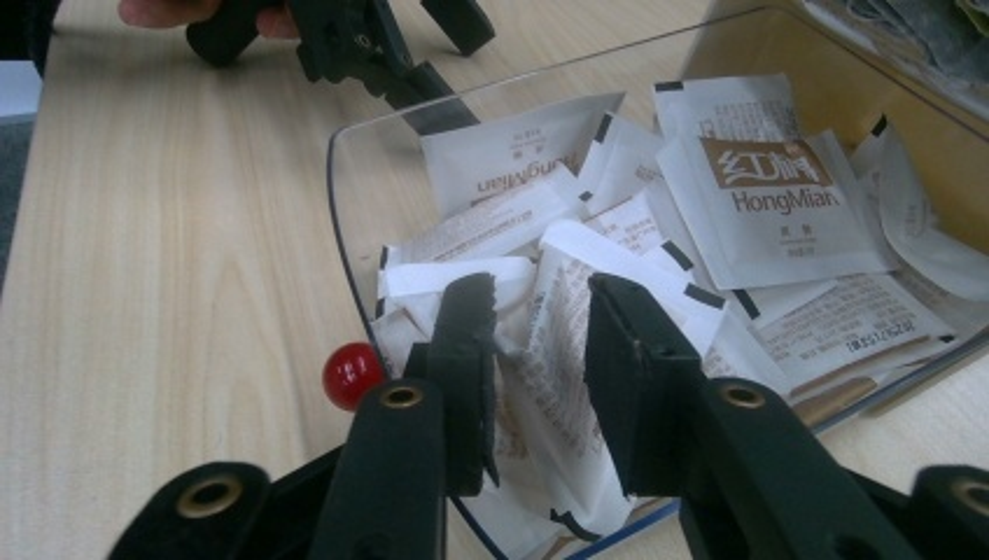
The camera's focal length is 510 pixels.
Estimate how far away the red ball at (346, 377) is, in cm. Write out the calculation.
Real span ≈ 1.6 cm
Endpoints: (327, 398), (373, 349)
Apparent span = sqrt((373 - 327)^2 + (398 - 349)^2) = 67 px
Depth = focal length * real span / apparent span = 510 * 1.6 / 67 = 12.2 cm
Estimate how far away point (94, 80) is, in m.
0.23
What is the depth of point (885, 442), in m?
0.17
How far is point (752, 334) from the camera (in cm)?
13.1
